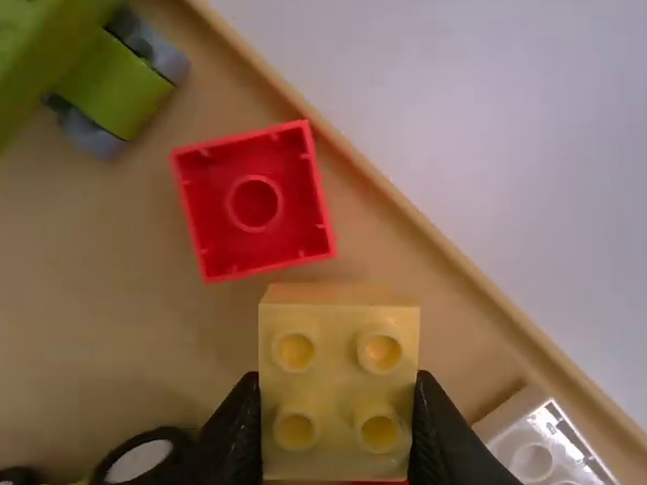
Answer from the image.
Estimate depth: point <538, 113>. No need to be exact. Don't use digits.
twelve centimetres
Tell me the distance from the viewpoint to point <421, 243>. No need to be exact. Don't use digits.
twelve centimetres
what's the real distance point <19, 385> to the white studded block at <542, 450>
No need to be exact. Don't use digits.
sixteen centimetres
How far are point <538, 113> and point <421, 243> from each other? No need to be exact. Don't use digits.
five centimetres
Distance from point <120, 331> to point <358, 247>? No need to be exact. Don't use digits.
eight centimetres
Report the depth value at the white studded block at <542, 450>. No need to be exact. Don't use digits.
twelve centimetres
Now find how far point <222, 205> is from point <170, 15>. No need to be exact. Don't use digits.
five centimetres
